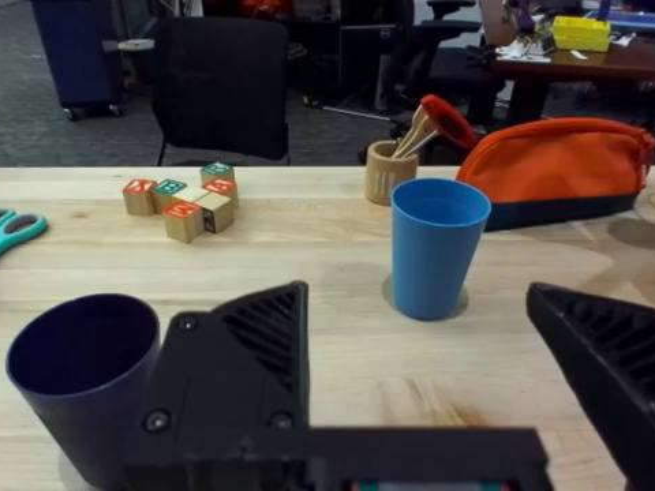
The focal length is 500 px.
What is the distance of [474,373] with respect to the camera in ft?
1.215

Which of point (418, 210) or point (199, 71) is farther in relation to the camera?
point (199, 71)

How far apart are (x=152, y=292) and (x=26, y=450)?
15.7 cm

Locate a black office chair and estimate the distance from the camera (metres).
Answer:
[223, 89], 1.486 metres

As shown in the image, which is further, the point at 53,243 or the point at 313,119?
the point at 313,119

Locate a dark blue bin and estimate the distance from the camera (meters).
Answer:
[82, 55], 2.503 meters

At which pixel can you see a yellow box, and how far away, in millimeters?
[580, 32], 1474 millimeters

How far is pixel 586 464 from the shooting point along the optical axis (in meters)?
0.315

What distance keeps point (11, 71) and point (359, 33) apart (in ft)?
7.852

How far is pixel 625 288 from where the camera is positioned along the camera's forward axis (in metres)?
0.446

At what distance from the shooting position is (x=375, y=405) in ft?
1.133

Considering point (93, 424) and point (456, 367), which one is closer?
point (93, 424)

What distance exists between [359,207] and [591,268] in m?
0.232

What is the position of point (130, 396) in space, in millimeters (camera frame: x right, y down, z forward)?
(-101, 77, 251)

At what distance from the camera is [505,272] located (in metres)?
0.463

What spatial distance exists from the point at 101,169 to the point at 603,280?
57.0cm

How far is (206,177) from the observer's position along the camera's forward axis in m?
0.551

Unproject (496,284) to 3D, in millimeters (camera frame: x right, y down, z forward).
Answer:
(150, 35, 449)

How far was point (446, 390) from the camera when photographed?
35.7 centimetres

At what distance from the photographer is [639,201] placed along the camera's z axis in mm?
567
